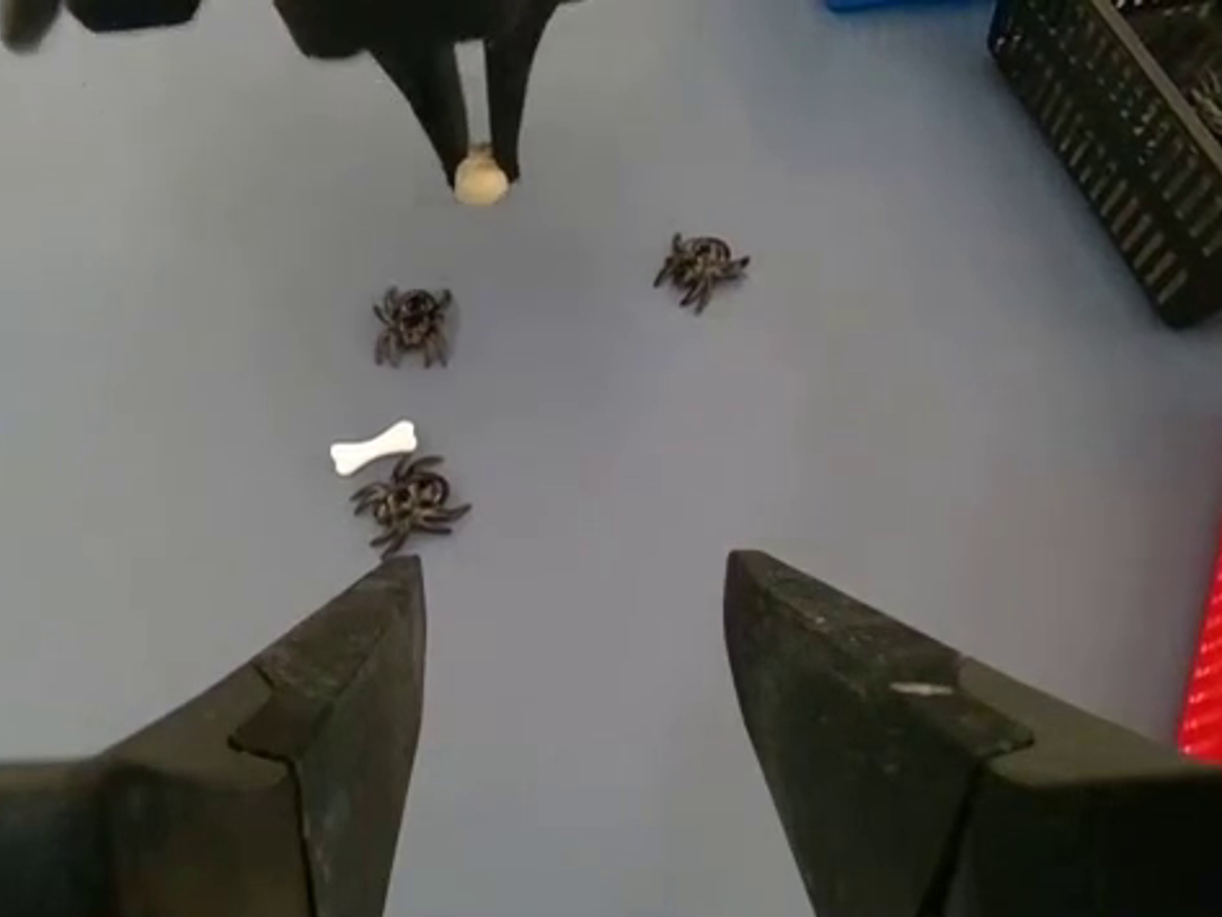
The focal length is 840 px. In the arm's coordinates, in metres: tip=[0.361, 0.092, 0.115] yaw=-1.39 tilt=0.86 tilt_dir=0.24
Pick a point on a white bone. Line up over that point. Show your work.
White bone: at (373, 450)
Going straight down, the gripper lands at: (565, 754)
Error right in the image ≈ -0.054 m
Error up in the image ≈ 0.085 m
Image right, in the arm's axes = (cos(yaw), sin(yaw)) = (cos(-1.39), sin(-1.39)) = (0.180, -0.984)
Image up, in the arm's axes = (-sin(yaw), cos(yaw)) = (0.984, 0.180)
Move = error right × image right + error up × image up = -0.054 × (0.180, -0.984) + 0.085 × (0.984, 0.180) = (0.074, 0.068) m
Target = tip + move = (0.361, 0.092) + (0.074, 0.068) = (0.435, 0.160) m
Length of the move = √(0.074² + 0.068²) = 0.100 m
Lined up to begin with (within 0.02 m)? 0.100 ≥ 0.02, so no
